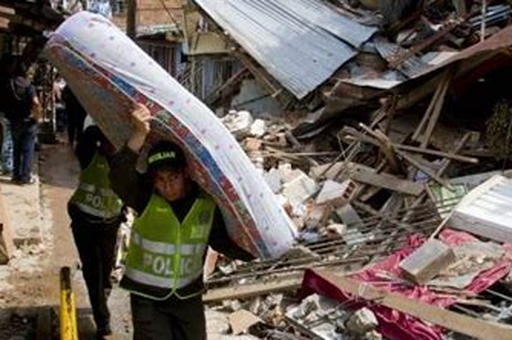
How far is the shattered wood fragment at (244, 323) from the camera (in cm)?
568.8
